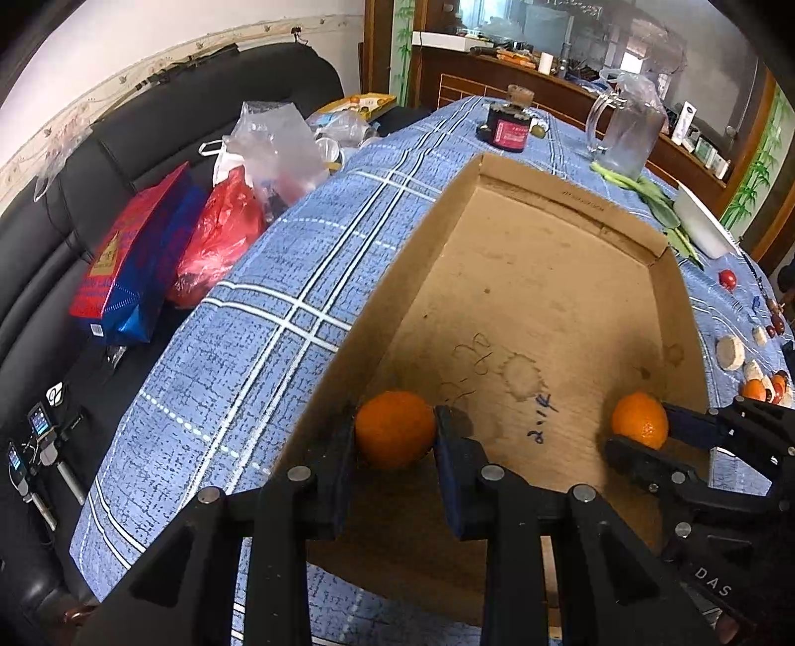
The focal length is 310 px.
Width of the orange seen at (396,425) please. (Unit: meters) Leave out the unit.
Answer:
0.028
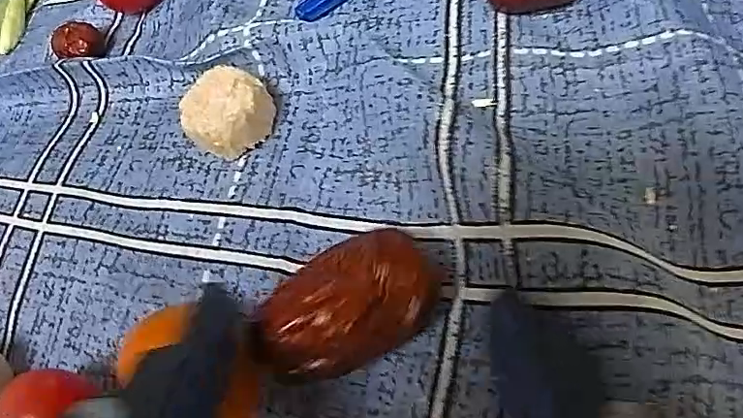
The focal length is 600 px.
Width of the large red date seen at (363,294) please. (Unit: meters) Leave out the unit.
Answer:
0.025
